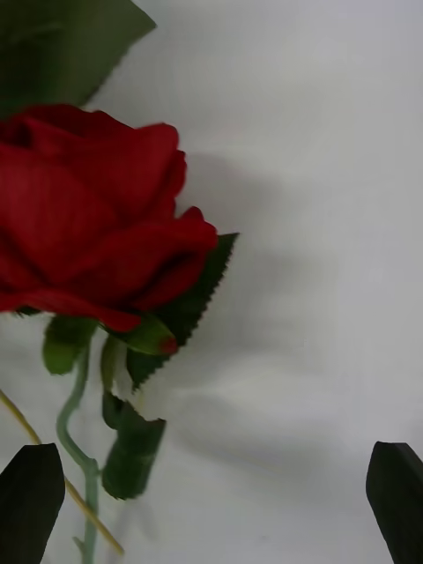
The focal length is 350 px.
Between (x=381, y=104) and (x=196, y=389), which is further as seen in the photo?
(x=196, y=389)

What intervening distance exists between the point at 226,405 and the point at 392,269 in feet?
0.28

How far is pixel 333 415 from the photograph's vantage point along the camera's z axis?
0.443ft

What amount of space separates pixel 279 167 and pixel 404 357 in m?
0.08

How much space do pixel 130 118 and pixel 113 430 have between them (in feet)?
0.47

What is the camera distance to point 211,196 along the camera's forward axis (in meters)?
0.13

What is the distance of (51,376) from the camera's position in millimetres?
178

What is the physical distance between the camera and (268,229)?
0.13 metres

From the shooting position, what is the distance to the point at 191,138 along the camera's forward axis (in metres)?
0.13

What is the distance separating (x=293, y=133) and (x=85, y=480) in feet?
0.65

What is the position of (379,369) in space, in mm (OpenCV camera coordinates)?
(63, 32, 126)

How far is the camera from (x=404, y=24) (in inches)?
3.97

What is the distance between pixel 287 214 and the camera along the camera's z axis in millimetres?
123

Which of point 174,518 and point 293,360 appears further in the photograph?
point 174,518

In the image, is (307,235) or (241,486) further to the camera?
(241,486)

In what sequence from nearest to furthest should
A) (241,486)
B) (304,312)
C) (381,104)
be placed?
(381,104), (304,312), (241,486)

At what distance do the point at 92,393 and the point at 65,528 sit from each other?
9.9 cm

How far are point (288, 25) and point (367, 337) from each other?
108mm

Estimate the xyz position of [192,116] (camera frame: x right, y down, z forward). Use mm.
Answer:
(-5, -61, 126)

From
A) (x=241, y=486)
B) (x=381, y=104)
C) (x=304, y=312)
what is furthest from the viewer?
(x=241, y=486)

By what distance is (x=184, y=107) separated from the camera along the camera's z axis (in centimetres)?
12.6

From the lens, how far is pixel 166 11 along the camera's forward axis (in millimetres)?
121

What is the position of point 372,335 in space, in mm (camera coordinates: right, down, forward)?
(59, 19, 124)
